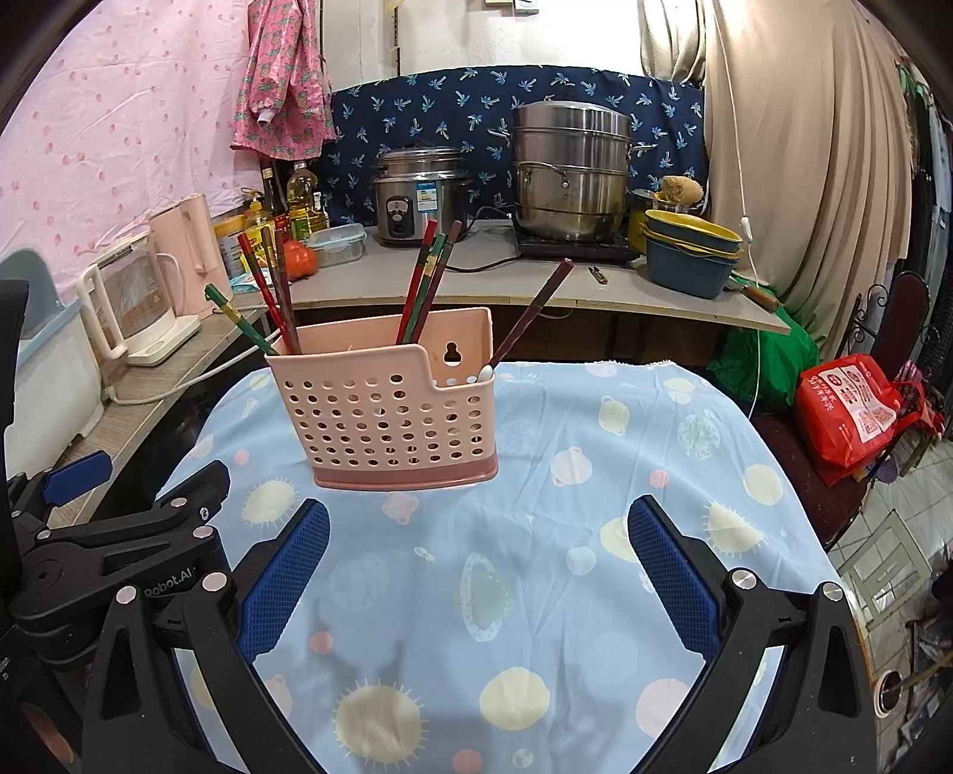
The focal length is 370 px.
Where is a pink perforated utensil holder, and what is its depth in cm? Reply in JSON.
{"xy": [368, 412], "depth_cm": 28.6}
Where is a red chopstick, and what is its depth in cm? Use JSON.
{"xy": [408, 310], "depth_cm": 30.0}
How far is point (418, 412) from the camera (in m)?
0.290
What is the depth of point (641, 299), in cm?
61.7
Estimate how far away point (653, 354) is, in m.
0.784
